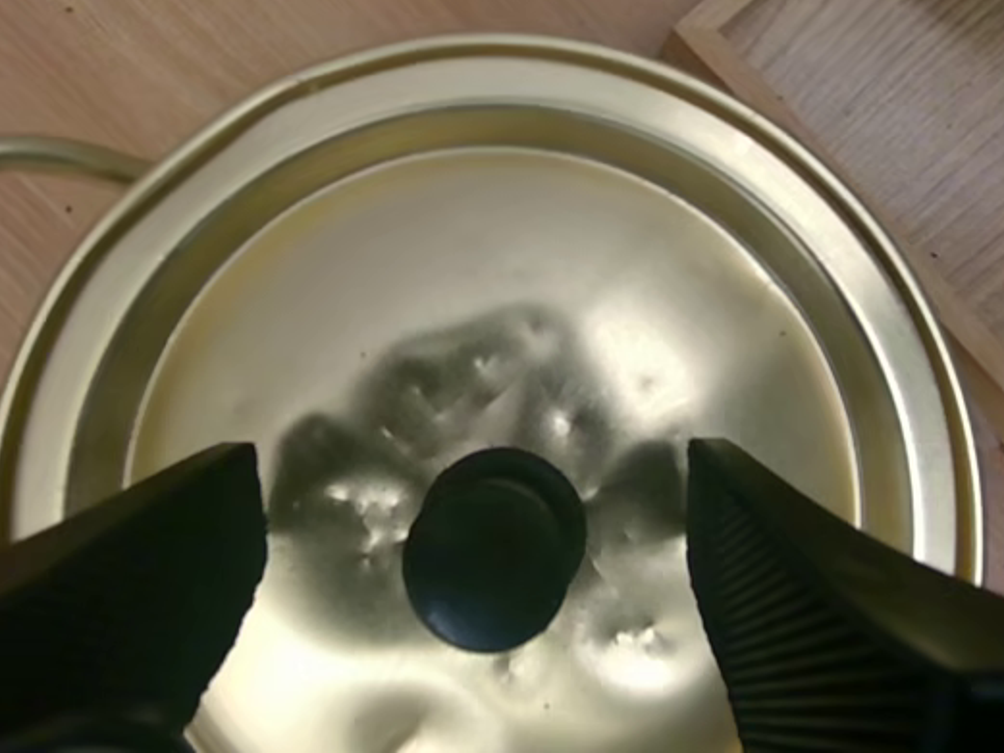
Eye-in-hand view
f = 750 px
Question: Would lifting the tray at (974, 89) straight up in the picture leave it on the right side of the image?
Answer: Yes.

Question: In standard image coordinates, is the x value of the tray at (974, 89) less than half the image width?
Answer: No.

